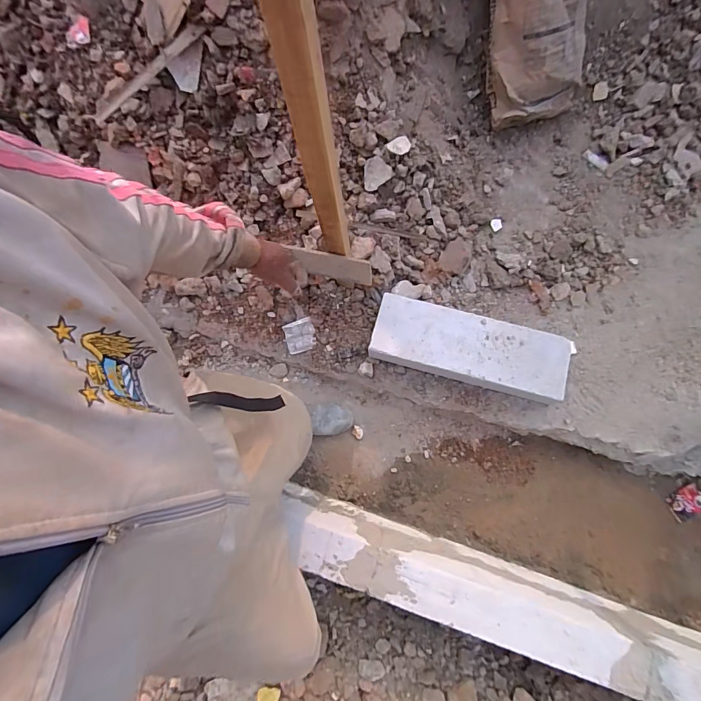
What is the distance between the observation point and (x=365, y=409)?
55.75 inches

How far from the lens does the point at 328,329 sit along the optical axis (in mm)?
1316

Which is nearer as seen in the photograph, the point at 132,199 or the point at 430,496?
the point at 132,199

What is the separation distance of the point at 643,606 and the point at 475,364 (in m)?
0.876

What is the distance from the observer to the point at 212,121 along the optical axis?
1.228m

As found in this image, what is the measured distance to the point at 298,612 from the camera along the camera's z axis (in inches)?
28.34

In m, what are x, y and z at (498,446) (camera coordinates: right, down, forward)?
(0.511, 0.329, 1.336)

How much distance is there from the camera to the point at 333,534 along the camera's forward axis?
0.923 meters

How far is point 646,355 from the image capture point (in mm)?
1265

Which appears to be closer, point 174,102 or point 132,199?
point 132,199

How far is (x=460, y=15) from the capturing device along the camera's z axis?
141.7 centimetres

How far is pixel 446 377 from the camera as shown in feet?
4.233

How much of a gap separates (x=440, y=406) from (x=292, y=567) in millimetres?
723

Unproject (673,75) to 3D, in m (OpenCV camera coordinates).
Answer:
(1.322, -1.125, 1.516)

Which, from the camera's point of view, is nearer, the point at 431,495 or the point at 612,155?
the point at 431,495

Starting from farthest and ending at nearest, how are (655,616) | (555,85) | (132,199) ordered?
(555,85), (655,616), (132,199)

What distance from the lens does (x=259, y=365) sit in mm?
1450

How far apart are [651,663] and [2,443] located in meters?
1.190

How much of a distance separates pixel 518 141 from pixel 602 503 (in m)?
1.392

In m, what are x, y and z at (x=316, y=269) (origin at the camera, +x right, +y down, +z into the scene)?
(-0.098, -0.240, 1.159)

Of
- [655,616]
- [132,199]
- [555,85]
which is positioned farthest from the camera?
[555,85]

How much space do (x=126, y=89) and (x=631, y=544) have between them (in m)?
2.090

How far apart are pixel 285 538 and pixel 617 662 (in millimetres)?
753
